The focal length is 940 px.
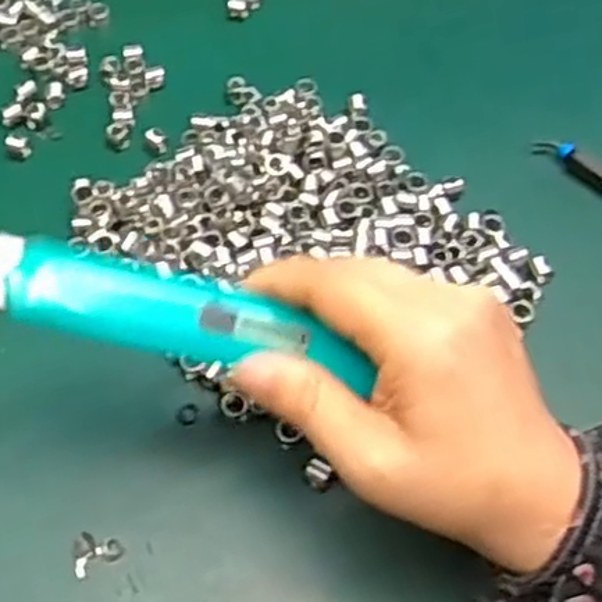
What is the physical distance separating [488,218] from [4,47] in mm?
254

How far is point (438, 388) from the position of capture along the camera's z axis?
0.896 ft

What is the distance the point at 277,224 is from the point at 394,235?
2.03 inches

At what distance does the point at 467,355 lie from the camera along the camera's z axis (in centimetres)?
27.8

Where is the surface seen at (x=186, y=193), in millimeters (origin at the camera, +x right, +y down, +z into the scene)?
(-50, -47, 410)

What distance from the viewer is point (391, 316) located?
278 mm

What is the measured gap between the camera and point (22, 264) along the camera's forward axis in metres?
0.294

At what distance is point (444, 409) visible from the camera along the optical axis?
274 millimetres

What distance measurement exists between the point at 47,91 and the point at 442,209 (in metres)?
0.197

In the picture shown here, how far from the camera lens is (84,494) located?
35.8 cm

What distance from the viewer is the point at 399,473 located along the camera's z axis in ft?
0.918

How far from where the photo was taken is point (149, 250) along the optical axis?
1.292ft

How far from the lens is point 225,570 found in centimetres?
34.5

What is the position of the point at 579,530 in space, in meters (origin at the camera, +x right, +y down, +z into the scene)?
(0.082, 0.067, 0.285)

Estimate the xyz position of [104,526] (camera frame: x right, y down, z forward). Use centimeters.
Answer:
(-7.2, 8.2, 35.2)

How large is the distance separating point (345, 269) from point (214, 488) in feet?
0.374
